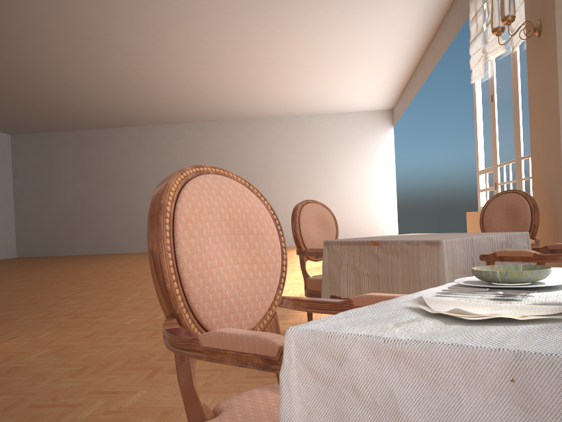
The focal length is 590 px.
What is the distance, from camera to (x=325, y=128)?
18.1 meters

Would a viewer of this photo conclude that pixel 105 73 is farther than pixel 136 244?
No

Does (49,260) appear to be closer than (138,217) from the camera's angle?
Yes

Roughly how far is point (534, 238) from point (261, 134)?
14944mm

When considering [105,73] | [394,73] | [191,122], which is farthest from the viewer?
[191,122]

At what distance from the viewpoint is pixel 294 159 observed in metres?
18.1

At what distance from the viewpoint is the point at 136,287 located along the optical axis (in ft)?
25.6

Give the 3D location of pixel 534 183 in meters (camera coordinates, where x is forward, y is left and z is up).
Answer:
(4.05, -1.72, 0.18)

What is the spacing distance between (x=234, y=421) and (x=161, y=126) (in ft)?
59.3

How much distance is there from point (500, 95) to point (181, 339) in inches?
247

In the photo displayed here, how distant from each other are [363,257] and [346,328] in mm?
2455

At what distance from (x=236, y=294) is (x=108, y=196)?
717 inches

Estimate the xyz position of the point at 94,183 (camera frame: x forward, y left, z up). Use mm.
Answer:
(18660, 5960, 890)

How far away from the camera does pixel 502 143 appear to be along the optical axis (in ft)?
21.3

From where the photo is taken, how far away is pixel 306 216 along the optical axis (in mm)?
3844

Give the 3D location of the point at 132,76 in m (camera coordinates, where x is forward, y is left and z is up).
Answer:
(12.44, 3.15, 2.85)

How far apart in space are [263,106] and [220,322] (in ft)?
50.9

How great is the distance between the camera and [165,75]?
12.5 meters

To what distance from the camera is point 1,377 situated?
10.5 ft

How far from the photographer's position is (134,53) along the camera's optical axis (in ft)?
35.5

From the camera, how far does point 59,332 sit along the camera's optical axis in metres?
4.53

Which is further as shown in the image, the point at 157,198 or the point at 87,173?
the point at 87,173

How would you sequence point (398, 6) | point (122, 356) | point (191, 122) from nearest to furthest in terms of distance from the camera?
point (122, 356) → point (398, 6) → point (191, 122)
